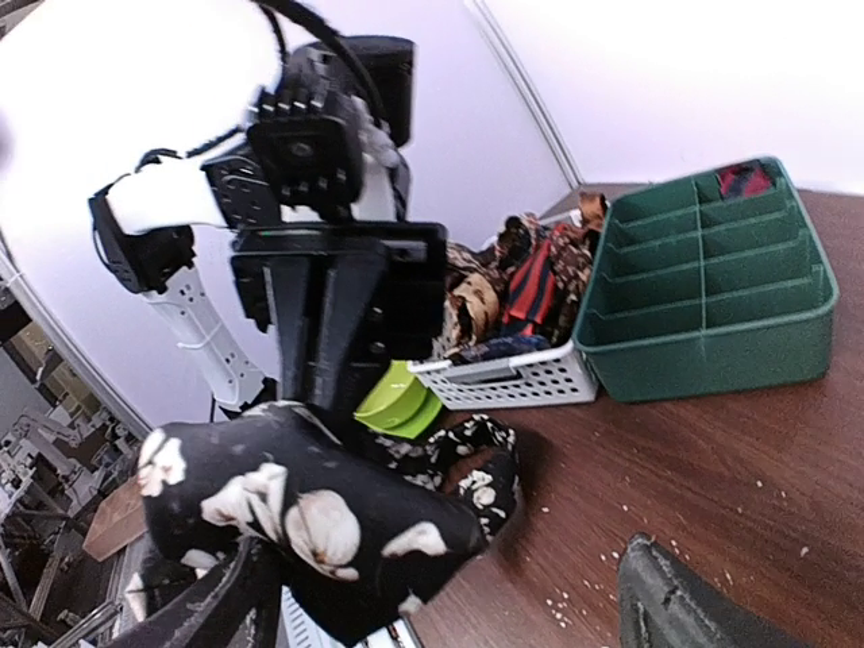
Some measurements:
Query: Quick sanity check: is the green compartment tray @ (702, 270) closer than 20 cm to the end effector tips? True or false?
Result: false
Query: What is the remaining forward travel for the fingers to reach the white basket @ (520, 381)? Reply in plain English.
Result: 33.0 cm or so.
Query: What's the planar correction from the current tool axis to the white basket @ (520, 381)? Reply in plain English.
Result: Move the gripper 7.9 cm to the right and 15.0 cm down.
